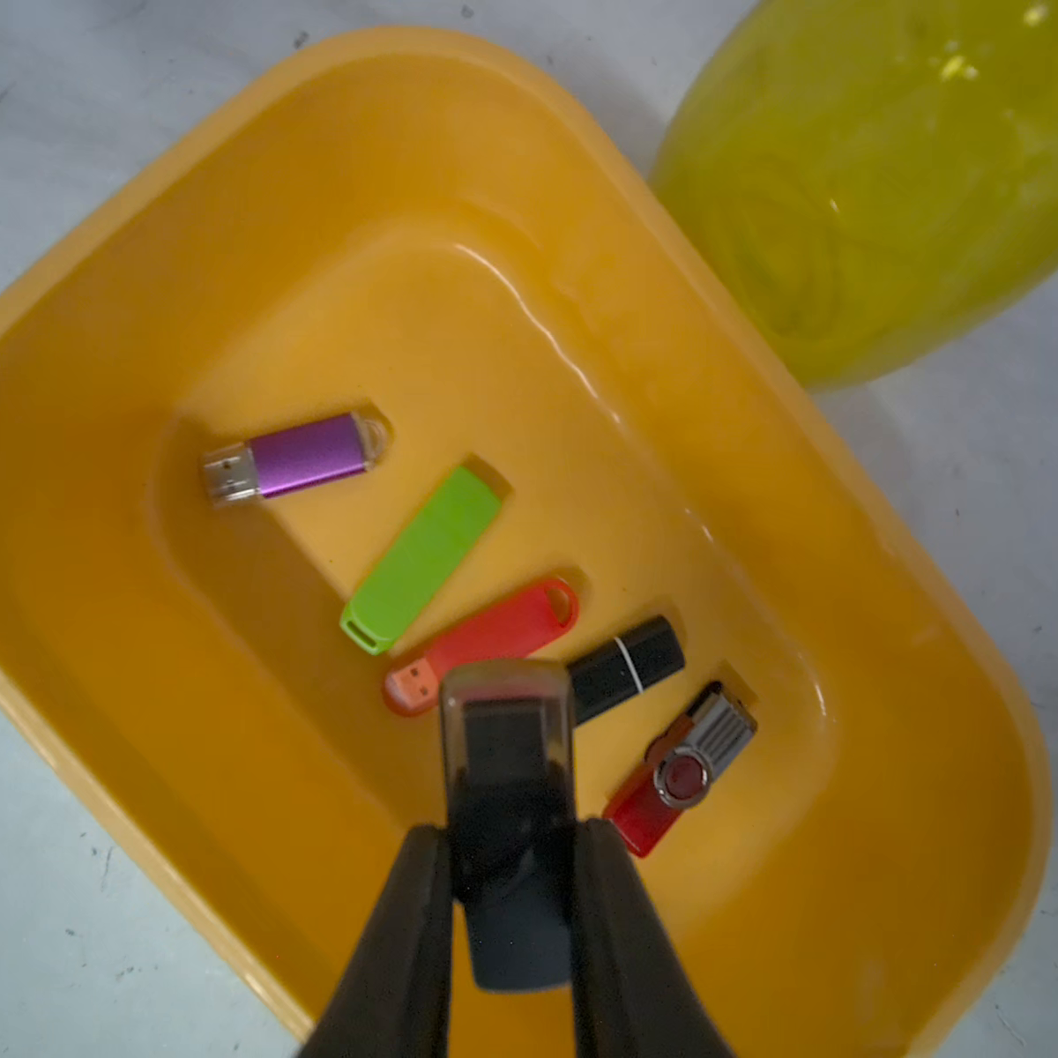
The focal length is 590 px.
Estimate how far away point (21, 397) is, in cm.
13.0
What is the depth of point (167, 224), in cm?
12.6
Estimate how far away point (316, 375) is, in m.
0.184
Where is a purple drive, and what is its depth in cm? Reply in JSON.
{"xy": [313, 453], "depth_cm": 17.5}
